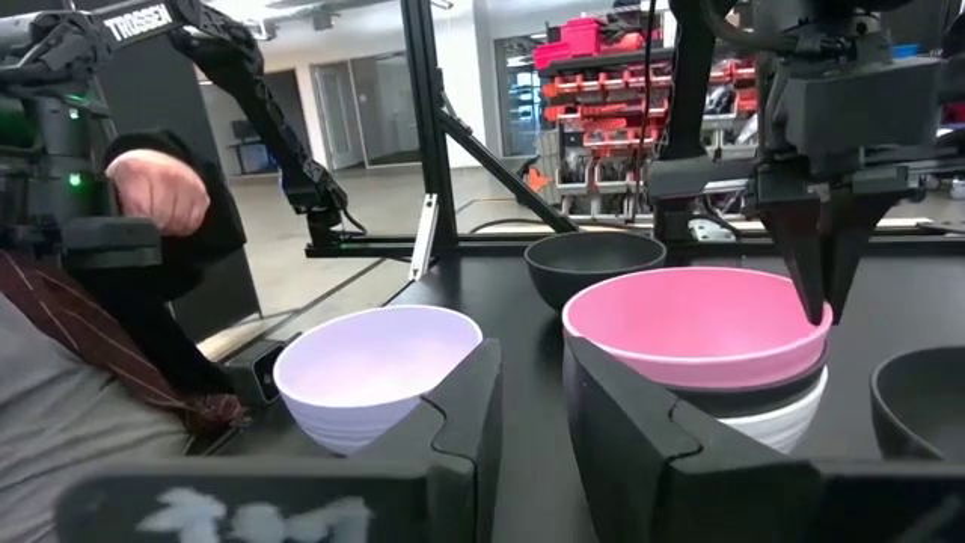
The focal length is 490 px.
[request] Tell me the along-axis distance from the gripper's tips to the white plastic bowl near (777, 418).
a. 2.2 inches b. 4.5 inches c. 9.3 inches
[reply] b. 4.5 inches
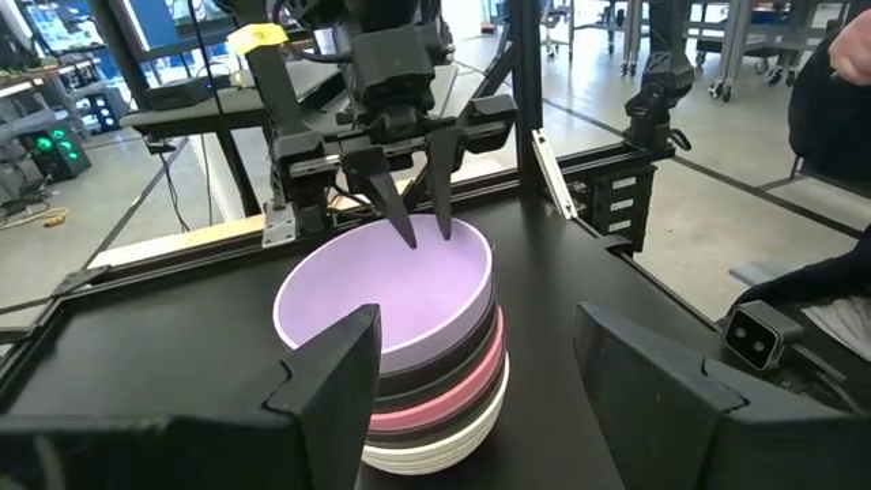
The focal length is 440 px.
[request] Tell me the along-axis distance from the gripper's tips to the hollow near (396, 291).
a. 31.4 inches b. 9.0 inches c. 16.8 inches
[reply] b. 9.0 inches
